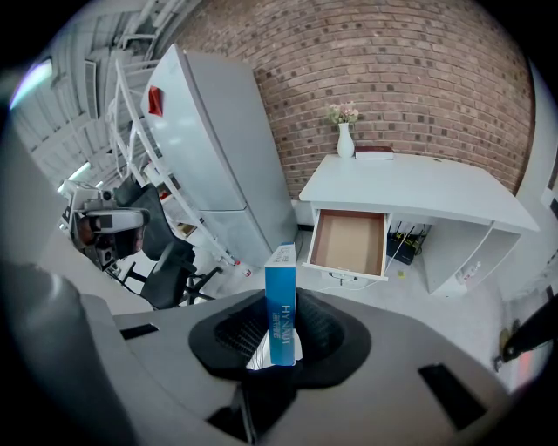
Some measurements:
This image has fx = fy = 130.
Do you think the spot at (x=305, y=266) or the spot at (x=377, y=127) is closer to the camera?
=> The spot at (x=305, y=266)
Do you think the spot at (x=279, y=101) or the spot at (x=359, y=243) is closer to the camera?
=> The spot at (x=359, y=243)
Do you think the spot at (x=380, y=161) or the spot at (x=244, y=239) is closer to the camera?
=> The spot at (x=380, y=161)
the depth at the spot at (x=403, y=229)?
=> 94.0 cm
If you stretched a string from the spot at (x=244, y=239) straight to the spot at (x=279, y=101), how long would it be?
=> 107.4 cm
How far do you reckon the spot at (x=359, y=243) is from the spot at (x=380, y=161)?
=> 50.3 cm
